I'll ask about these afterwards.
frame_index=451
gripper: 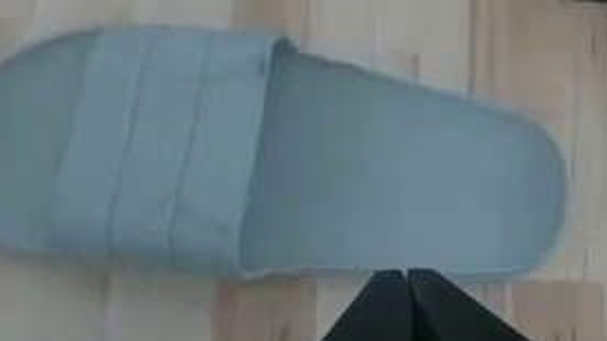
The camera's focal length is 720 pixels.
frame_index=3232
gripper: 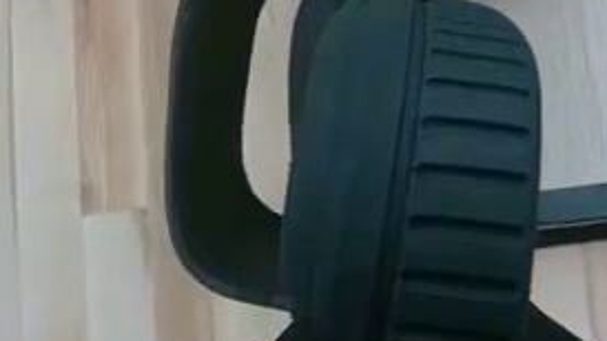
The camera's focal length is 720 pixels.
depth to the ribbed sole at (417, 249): 7.9 centimetres.
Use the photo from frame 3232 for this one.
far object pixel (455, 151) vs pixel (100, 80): Pixel (100, 80).
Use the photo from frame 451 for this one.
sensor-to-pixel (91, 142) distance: 26.5 centimetres.
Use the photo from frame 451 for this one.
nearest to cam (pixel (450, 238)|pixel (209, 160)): Pixel (209, 160).
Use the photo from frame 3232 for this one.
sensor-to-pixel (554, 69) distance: 25.4 centimetres.
